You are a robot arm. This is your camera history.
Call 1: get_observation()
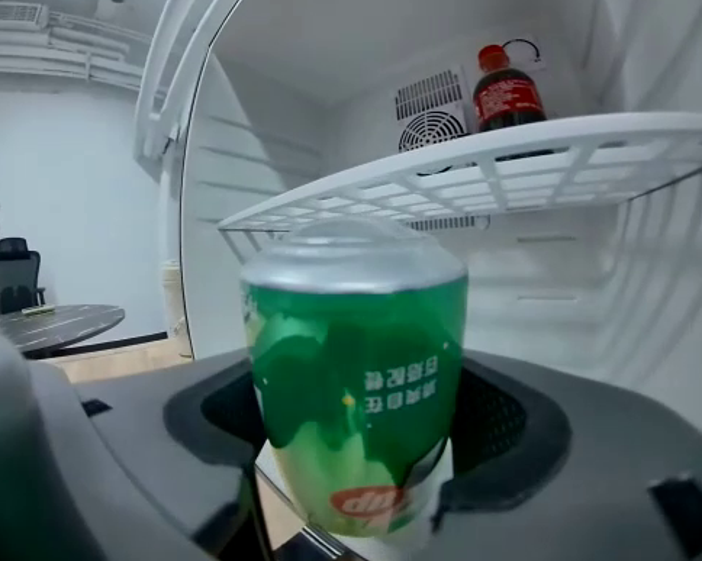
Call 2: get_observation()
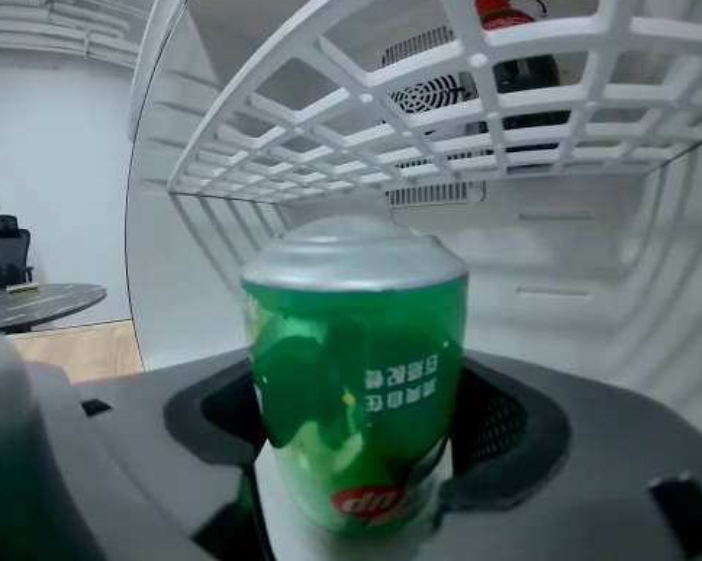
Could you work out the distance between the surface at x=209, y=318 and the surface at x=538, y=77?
34.4 cm

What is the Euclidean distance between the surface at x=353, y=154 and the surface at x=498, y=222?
13.0 cm

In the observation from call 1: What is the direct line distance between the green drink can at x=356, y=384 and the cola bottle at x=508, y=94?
21.8 cm

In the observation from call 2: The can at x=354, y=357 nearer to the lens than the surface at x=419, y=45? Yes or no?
Yes

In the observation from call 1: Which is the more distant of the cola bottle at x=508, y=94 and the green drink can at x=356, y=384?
The cola bottle

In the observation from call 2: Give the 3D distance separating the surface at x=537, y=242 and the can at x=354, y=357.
16.7 cm

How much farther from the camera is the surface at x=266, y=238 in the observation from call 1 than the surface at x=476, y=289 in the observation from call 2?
9.0 cm

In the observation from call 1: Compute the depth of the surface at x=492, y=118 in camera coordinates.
12.7 cm

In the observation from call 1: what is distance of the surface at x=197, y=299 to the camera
21.1 cm

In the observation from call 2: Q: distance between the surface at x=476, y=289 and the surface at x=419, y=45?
25.4 cm

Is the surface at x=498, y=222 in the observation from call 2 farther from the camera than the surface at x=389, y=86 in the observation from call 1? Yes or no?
No

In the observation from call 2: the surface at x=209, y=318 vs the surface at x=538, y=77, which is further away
The surface at x=209, y=318

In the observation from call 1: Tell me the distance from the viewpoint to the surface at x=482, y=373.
7.3 cm

